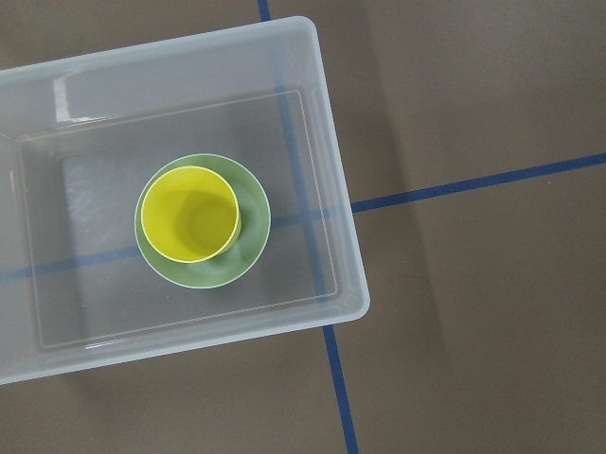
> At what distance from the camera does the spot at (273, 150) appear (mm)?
436 mm
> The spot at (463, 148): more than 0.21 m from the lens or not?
yes
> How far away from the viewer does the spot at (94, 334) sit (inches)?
16.4 in
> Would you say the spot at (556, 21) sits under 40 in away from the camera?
yes
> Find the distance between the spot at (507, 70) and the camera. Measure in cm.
44.2 cm
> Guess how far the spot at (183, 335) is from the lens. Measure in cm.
37.3 cm
